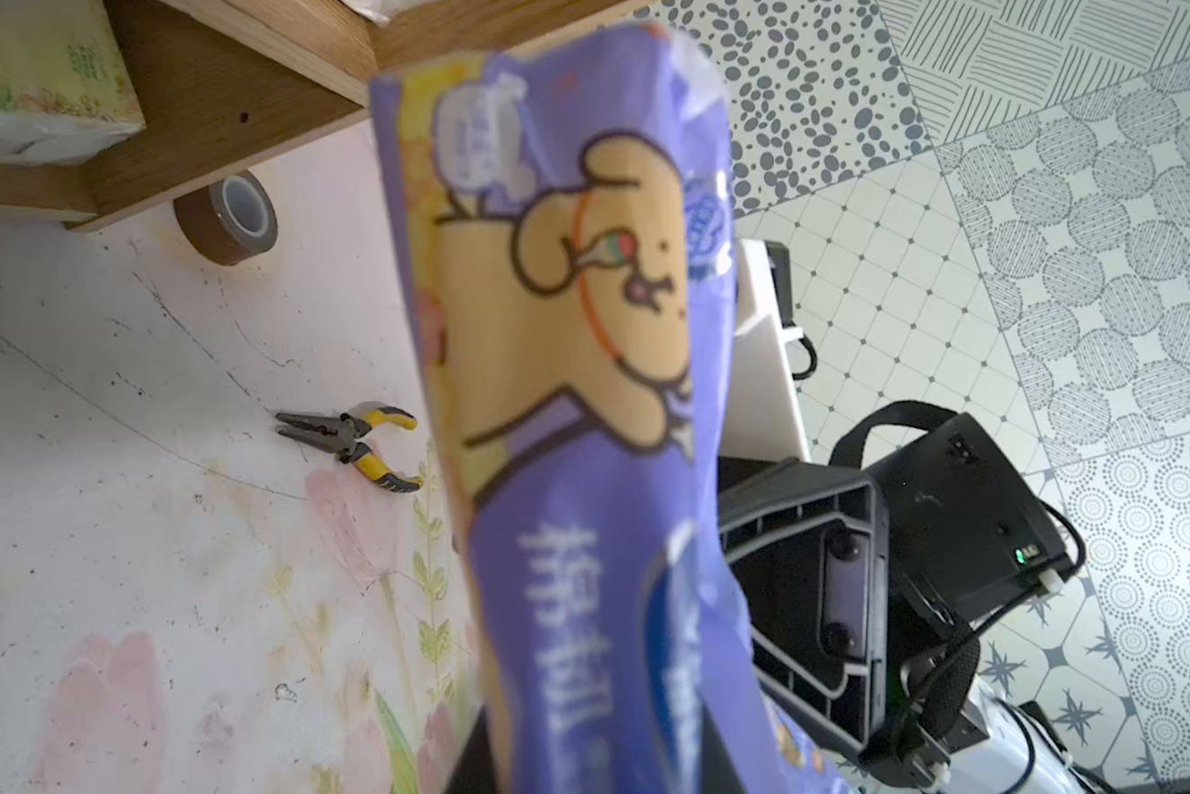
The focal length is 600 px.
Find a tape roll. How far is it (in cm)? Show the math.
Location: (224, 215)
Edges: (187, 238), (271, 203)
Size in pixels = sqrt((271 - 187)**2 + (238 - 203)**2) = 91 px
True size ~ 5.6 cm
Depth = focal length * true size / size in pixels = 600 * 5.6 / 91 = 36.9 cm
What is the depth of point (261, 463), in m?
0.369
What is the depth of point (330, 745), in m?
0.360
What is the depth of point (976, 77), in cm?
70.0
